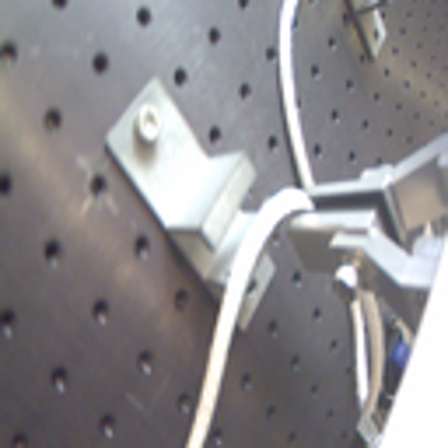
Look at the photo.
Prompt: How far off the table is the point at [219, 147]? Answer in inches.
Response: 0 inches.

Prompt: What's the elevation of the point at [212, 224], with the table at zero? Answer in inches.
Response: 1 inch.

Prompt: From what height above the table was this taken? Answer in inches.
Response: 5 inches.

